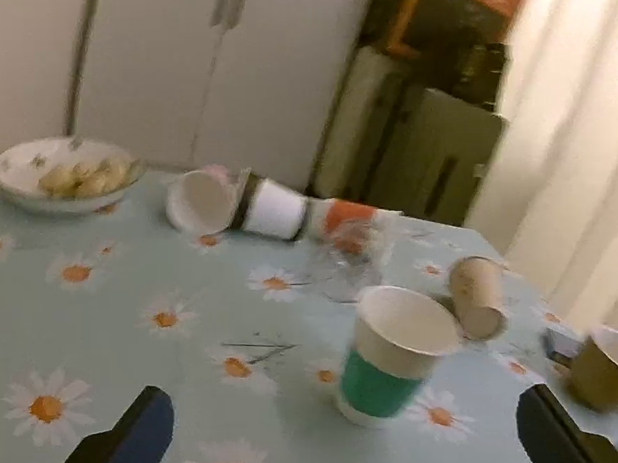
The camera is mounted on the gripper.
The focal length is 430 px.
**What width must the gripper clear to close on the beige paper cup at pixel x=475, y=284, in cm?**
approximately 5.7 centimetres

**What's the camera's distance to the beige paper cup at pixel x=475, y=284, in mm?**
approximately 470 millimetres

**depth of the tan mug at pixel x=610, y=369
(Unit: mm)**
approximately 387 millimetres

